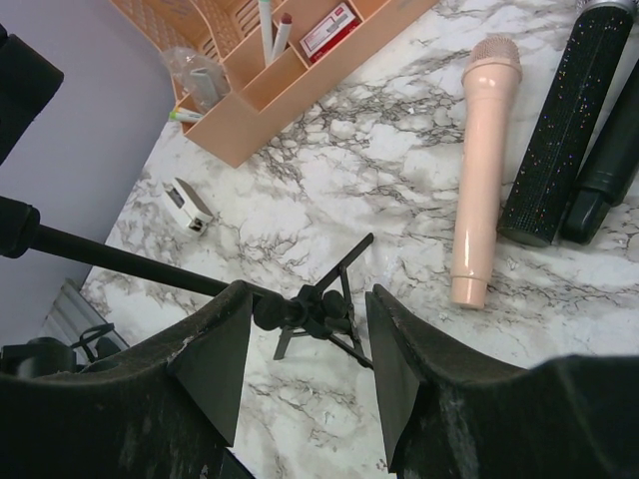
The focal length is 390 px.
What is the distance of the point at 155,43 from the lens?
0.55 metres

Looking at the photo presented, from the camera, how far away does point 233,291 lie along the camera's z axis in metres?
0.13

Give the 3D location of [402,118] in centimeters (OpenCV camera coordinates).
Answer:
(8.5, -13.1, 41.2)

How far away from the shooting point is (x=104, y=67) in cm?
63.5

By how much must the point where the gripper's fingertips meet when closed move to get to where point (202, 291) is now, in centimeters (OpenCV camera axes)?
(-6.0, 0.8, 6.6)

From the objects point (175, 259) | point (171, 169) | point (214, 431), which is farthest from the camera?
point (171, 169)

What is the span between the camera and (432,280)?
1.114 ft

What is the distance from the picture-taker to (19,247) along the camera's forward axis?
0.14 metres

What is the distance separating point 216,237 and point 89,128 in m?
0.34

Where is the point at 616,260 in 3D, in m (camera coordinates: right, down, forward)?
(0.207, 0.013, 0.273)

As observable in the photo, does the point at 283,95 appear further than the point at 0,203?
Yes

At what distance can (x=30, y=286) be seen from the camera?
659 millimetres

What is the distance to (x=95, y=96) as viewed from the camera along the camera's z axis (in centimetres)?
63.8

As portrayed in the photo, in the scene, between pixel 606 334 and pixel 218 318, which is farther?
pixel 606 334

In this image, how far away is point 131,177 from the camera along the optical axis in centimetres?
71.8

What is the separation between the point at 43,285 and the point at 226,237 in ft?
1.34

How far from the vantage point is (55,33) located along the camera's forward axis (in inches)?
22.71

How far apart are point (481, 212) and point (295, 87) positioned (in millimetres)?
276

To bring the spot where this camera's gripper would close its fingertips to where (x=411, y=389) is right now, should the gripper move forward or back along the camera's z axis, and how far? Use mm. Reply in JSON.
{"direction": "back", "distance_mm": 76}

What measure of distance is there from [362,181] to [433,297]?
0.15 m

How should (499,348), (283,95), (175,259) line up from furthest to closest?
(175,259) > (283,95) > (499,348)

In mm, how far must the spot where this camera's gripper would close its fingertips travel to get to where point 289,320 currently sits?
114

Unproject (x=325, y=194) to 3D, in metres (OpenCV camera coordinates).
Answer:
(0.004, -0.054, 0.436)

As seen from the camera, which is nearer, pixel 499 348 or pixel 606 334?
pixel 606 334

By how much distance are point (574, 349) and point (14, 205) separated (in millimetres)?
326

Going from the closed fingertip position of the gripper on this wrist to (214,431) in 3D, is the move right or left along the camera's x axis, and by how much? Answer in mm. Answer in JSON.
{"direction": "left", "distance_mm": 22}
